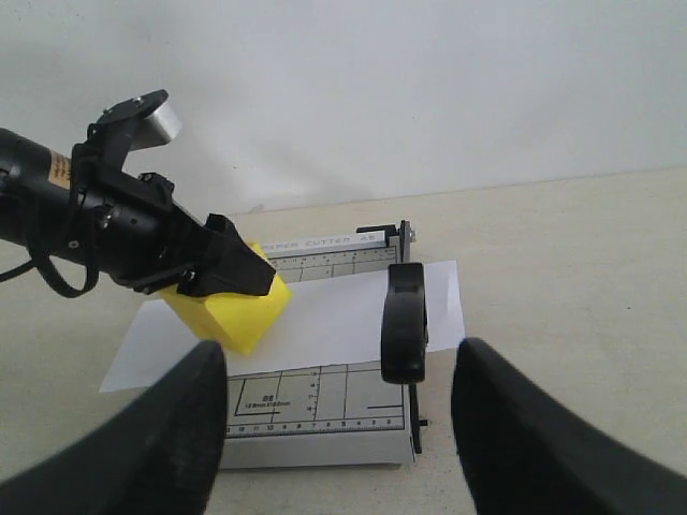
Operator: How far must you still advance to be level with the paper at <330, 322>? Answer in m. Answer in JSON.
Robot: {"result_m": 0.280}
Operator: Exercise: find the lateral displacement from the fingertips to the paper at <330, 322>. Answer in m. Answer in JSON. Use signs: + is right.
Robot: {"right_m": -0.006}
